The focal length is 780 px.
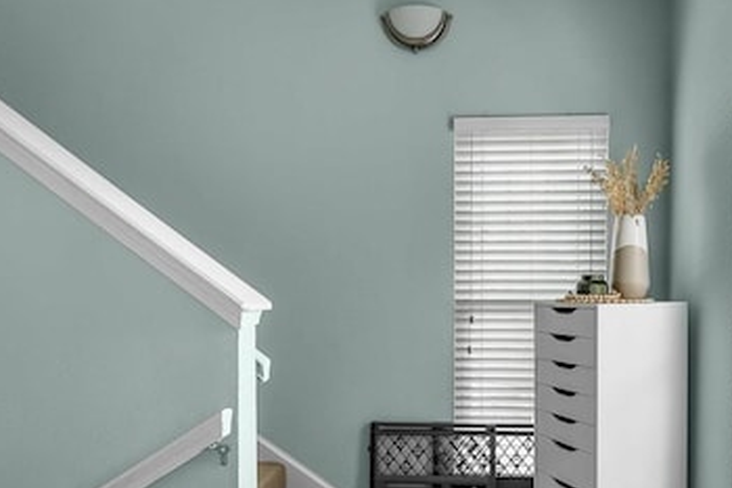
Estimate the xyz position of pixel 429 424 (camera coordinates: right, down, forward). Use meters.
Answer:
(0.30, 0.85, 3.63)

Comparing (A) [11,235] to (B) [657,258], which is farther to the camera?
(B) [657,258]

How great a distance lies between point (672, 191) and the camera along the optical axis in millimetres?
3461

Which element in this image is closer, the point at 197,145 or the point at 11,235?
the point at 11,235

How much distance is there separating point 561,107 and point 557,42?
299 mm

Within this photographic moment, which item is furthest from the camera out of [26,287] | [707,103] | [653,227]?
[653,227]

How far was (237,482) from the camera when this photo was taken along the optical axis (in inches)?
84.6

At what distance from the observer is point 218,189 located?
3.85 meters

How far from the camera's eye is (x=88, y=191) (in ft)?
7.23

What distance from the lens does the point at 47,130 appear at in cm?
398

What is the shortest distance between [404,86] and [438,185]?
0.48 meters

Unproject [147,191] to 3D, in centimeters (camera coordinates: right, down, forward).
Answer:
(-103, -24, 390)

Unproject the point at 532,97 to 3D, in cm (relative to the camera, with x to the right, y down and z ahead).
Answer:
(78, -68, 364)

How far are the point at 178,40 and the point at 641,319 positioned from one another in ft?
8.22

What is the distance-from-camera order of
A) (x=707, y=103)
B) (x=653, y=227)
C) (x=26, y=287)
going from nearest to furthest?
(x=26, y=287) < (x=707, y=103) < (x=653, y=227)

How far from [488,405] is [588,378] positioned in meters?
0.98

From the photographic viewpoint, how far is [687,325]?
293 centimetres

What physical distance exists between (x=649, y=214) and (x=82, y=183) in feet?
7.98

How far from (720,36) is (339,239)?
186 centimetres

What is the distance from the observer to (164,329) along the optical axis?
221 cm

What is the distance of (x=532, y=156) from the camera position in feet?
11.9

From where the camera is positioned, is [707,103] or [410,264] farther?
[410,264]

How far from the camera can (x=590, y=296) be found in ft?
9.35
